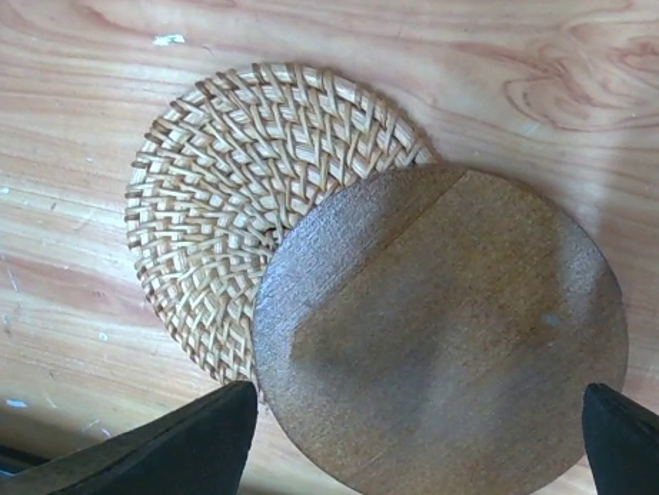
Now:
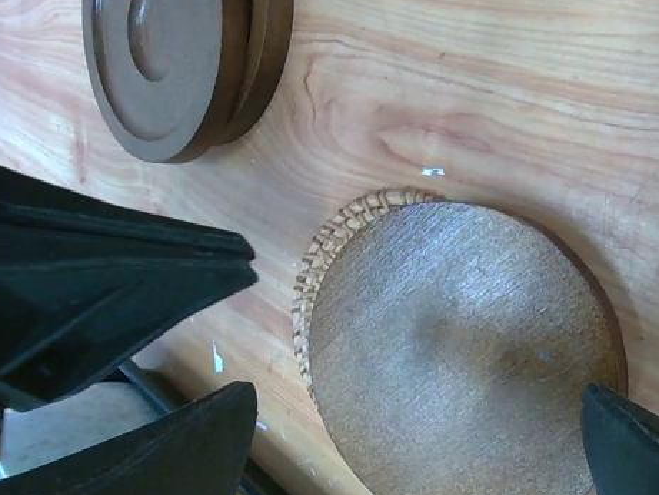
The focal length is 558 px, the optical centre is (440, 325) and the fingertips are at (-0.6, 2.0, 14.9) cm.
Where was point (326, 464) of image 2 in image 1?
[122, 417]
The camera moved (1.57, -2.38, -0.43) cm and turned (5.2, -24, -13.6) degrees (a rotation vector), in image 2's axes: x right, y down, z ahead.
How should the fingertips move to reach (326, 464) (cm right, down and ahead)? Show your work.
Same point in image 1: (122, 417)
Lens distortion: small
Corrected for the turn = (122, 417) rotated by (-5.2, 24, 13.6) degrees = (365, 411)
Parallax in y = 411 − 464 = -53 px
Pixels from centre = 411 − 325 = 86 px
Depth = (focal length × move down − pixels from centre × move ahead) / parallax = (558 × (-2.38) − 86 × (-0.43)) / (-53) = (-1328.04 − (-36.98)) / (-53) = -1291.06 / (-53) = 24.4 cm
Right of the camera = (x − centre x) × depth / focal length = (326 − 440) × 24.4 / 558 = -5.0 cm
Down from the camera = (y − centre y) × depth / focal length = (464 − 325) × 24.4 / 558 = 6.1 cm
Offset = (right, down, depth) − fingertips = (-5.0, 6.1, 24.4) − (-0.6, 2.0, 14.9) = (-4.4, 4.1, 9.5) cm
Is that point where the fingertips would close? no
